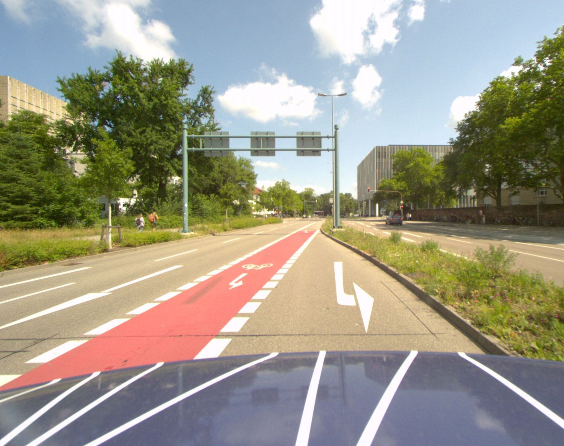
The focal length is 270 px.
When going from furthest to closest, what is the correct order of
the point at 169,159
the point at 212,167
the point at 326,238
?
the point at 212,167 > the point at 169,159 > the point at 326,238

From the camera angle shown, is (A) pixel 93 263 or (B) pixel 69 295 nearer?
(B) pixel 69 295

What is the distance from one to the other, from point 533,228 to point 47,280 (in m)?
31.1

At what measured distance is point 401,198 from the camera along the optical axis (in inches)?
2035

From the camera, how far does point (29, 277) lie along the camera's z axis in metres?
9.46

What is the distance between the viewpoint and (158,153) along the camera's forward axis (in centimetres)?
2739

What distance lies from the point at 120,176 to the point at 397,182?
4932cm

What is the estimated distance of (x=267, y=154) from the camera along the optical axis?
19.6 metres

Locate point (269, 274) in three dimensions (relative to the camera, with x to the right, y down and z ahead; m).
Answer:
(-0.28, 1.43, 7.69)

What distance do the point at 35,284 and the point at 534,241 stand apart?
22648 mm

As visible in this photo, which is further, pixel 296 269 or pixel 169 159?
pixel 169 159

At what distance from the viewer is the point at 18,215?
67.8ft

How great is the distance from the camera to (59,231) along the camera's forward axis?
19.8 meters

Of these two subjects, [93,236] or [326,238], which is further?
[93,236]

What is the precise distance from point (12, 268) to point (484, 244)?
19045 mm

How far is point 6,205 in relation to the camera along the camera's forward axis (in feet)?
66.4

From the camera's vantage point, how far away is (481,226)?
2608 cm

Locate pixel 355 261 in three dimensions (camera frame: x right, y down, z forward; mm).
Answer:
(2466, 1264, 8648)

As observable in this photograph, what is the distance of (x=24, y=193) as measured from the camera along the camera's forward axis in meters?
20.7

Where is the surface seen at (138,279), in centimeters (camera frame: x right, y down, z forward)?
(-384, 155, 820)

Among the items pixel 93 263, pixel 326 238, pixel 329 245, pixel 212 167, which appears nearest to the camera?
pixel 93 263

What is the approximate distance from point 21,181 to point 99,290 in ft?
63.9

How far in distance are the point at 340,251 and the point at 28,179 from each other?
22231 mm
